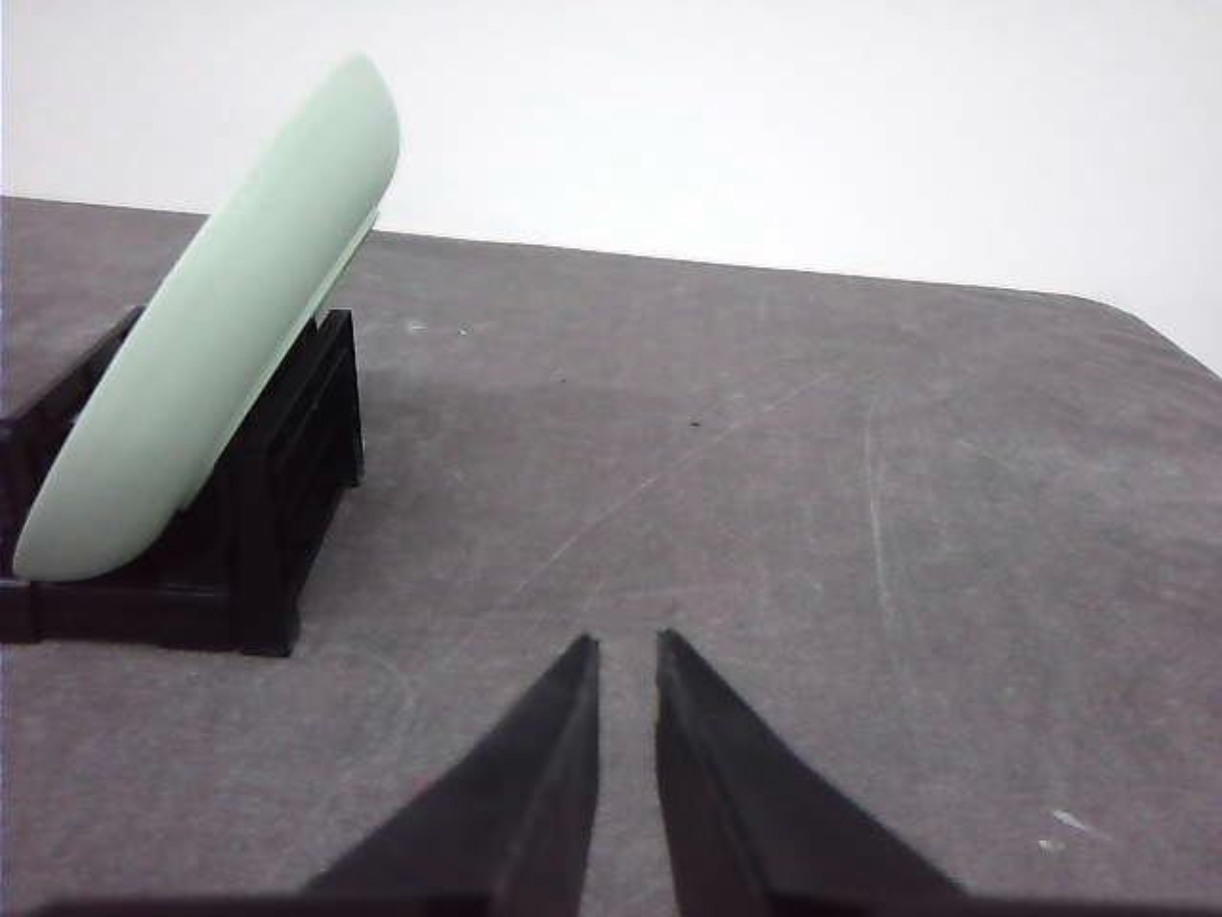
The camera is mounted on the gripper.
The estimate for the length of the white plate is 17.3 cm.
Along the camera's viewing axis, the white plate is 21.1 cm out.
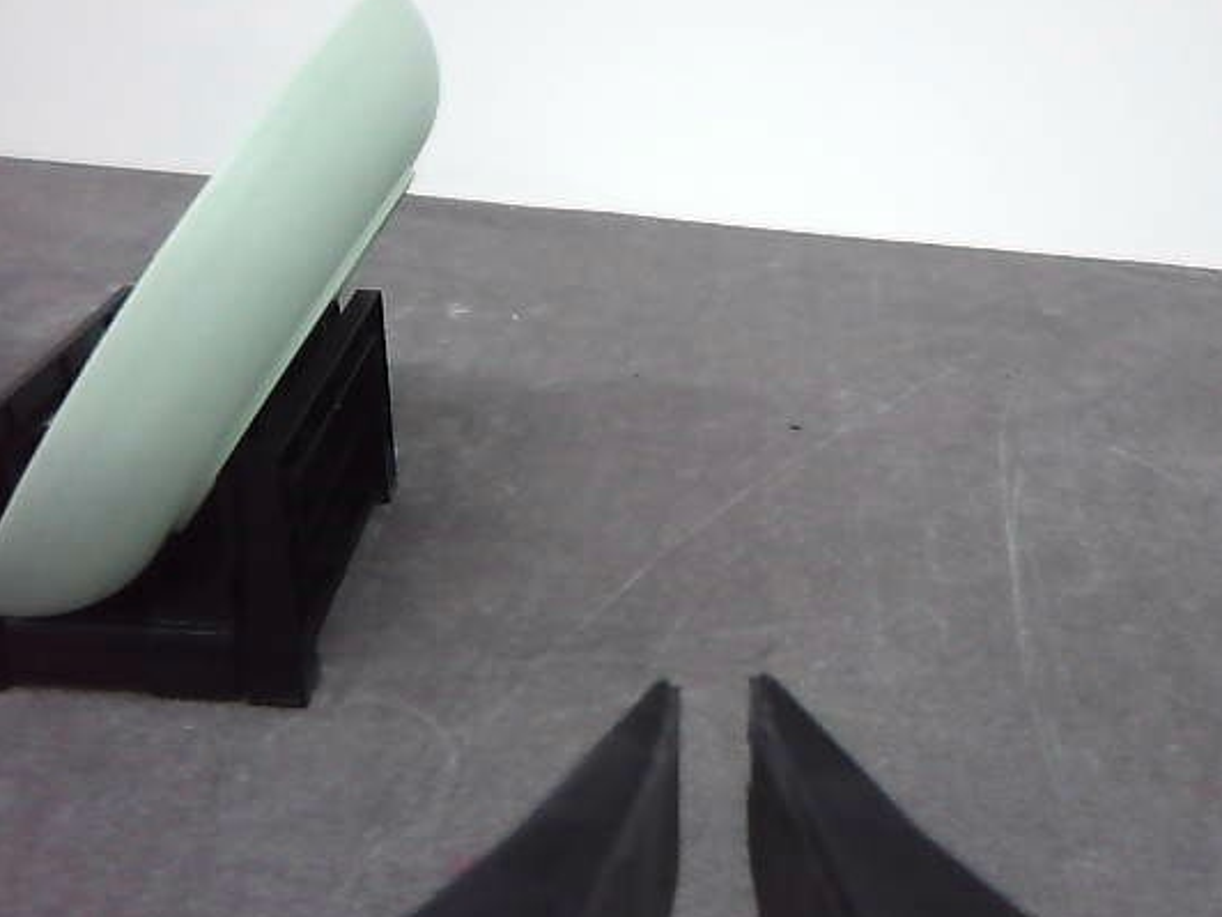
Along the camera's viewing axis, the white plate is 21.2 cm out.
